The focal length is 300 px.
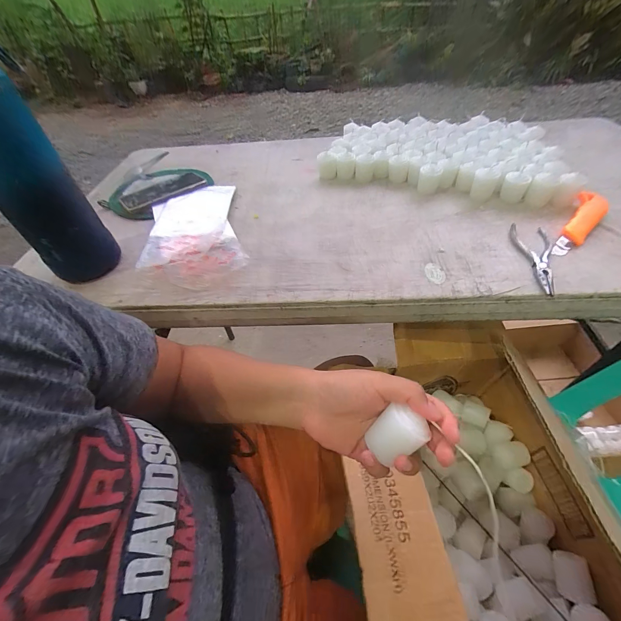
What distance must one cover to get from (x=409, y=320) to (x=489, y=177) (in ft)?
1.052

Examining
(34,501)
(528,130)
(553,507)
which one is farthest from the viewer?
(528,130)

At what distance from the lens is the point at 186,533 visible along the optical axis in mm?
255

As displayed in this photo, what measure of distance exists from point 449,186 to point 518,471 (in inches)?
19.38

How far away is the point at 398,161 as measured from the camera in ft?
1.931

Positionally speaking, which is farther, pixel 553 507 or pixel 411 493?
pixel 553 507

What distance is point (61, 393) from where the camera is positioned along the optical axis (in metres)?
0.193

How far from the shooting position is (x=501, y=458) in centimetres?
46.6

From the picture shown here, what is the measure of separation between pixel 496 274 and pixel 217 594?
0.468 m

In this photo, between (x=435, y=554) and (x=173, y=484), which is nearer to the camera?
(x=173, y=484)

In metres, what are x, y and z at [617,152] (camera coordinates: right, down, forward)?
(0.636, -0.326, 0.630)

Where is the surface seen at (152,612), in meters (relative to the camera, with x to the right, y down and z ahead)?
(-0.101, 0.192, 0.194)

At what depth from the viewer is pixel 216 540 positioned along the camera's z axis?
287 mm

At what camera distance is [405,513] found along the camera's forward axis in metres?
0.337

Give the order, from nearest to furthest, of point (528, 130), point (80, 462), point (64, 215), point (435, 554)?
point (80, 462) < point (435, 554) < point (64, 215) < point (528, 130)

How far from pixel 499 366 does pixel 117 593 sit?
0.542 metres

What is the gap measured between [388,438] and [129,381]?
0.223 m

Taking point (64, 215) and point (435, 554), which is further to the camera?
point (64, 215)

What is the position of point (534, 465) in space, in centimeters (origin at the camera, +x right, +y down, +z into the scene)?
(33.8, 23.3, 45.8)

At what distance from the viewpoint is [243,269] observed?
0.437m

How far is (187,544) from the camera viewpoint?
0.251 meters

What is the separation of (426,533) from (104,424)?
0.333 m

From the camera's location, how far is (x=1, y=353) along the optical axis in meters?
0.175
